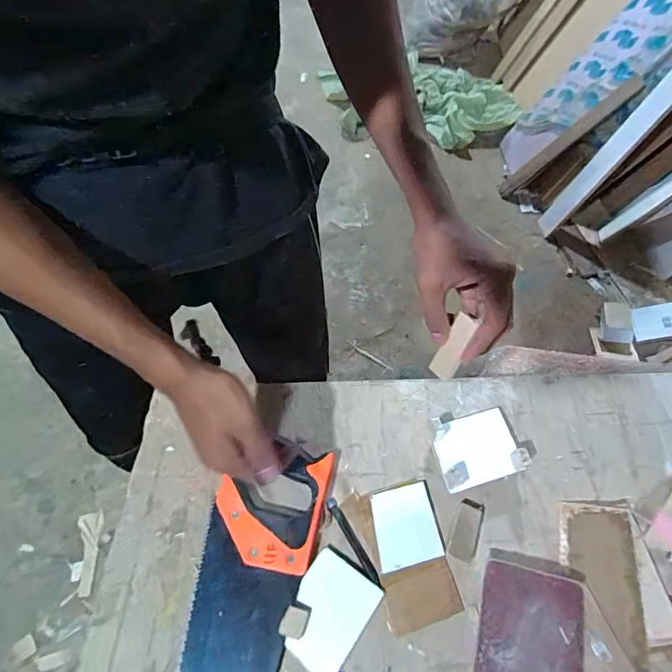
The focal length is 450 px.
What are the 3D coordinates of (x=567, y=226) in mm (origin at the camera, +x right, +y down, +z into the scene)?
(870, -411, 1558)

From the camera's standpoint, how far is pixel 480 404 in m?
0.536

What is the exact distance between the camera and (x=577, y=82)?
1.481 meters

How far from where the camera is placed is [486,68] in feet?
7.907

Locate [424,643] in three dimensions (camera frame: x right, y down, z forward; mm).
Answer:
(87, 288, 424)

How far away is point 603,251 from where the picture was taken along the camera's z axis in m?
1.597

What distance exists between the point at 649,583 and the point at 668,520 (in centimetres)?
7.9

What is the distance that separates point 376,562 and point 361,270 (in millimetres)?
1185

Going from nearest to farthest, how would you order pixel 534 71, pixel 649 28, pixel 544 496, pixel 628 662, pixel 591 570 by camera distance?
pixel 628 662
pixel 591 570
pixel 544 496
pixel 649 28
pixel 534 71

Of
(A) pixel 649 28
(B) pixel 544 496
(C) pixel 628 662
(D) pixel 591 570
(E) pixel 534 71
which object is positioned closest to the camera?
(C) pixel 628 662

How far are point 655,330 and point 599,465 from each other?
1.094m

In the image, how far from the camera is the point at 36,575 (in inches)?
44.93

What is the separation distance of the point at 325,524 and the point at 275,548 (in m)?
0.056

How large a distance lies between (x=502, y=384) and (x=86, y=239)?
470mm

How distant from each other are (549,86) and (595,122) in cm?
31.8

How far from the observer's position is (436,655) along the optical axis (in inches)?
16.49

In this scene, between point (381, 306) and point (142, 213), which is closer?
point (142, 213)

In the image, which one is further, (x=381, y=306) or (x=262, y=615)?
(x=381, y=306)

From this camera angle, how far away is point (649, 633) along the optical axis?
1.259 feet

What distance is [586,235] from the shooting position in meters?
1.563

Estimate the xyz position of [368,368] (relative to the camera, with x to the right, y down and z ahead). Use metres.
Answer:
(0.113, 0.096, 1.386)

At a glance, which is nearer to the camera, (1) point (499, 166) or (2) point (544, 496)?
(2) point (544, 496)

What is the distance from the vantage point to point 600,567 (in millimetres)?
422
